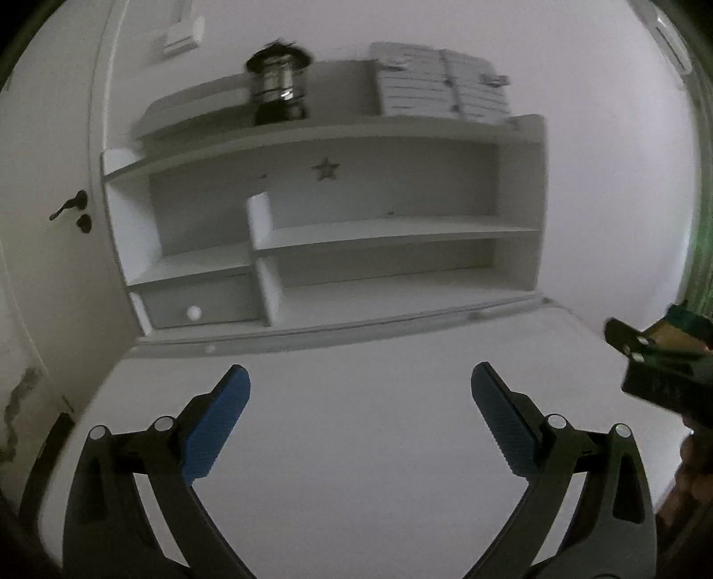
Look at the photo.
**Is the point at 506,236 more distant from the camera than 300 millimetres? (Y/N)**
Y.

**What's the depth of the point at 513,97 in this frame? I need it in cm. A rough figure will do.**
Roughly 53 centimetres.

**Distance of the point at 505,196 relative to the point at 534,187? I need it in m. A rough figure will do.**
Roughly 0.11 metres.

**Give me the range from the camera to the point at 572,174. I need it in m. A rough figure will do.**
Roughly 0.62 metres.

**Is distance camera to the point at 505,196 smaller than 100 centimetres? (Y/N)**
Y.

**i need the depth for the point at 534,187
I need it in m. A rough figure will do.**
Roughly 0.48 metres.

